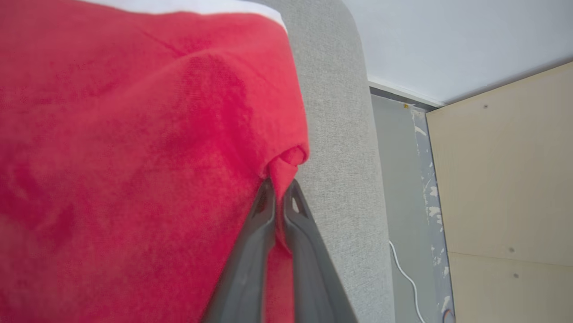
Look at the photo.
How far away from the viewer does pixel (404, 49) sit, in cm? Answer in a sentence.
That's 54.7 centimeters.
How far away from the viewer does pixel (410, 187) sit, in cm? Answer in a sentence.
That's 82.5 centimeters.
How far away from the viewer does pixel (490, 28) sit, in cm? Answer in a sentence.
That's 48.8 centimeters.
